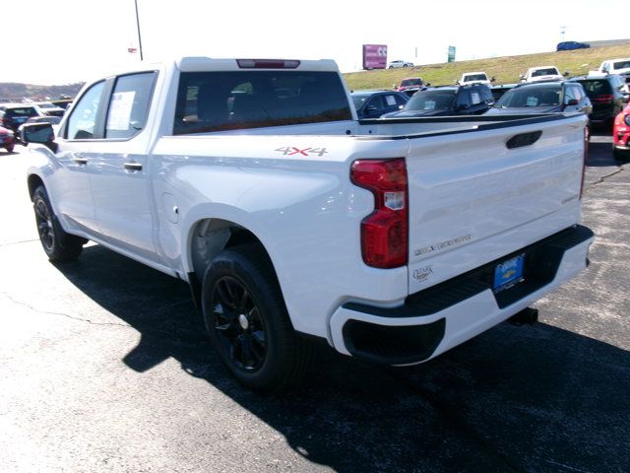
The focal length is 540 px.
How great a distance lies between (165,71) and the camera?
3.92 meters

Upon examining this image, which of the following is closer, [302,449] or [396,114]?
[302,449]

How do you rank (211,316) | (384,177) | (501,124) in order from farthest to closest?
(211,316) → (501,124) → (384,177)

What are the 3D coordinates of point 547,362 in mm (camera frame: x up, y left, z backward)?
(-835, -1549, -3615)

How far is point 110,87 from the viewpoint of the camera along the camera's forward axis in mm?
4586

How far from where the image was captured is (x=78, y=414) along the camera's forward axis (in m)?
3.25

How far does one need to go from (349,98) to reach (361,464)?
329 cm

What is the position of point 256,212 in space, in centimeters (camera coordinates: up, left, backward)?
(13, 31, -291)

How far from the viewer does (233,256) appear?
3182 millimetres

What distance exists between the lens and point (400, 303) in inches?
98.0

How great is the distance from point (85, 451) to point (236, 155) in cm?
180

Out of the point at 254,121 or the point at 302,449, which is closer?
the point at 302,449

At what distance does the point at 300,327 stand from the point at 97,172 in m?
2.63

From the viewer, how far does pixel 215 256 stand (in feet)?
11.7

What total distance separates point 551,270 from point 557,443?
1.01 metres

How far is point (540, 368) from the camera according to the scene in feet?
11.6

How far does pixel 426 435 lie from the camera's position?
9.52 ft

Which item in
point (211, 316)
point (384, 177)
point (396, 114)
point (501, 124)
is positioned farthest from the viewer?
point (396, 114)

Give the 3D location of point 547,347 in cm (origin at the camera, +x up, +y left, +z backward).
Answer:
(-78, -164, -382)

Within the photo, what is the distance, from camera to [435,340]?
2535 millimetres

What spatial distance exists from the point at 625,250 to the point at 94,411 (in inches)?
210

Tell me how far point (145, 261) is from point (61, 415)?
4.77 ft
